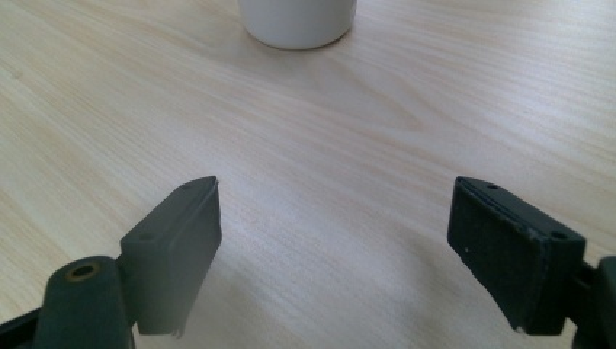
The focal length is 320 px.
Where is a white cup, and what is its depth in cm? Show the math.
Position in the image: (294, 25)
Opposite edges: (244, 24), (350, 24)
Size in the image = 350 - 244 = 106 px
Actual size: about 6.1 cm
Depth = focal length * actual size / size in the image = 320 * 6.1 / 106 = 18.4 cm
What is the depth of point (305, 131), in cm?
15.2
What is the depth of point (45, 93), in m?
0.17
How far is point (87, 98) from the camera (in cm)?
17.0
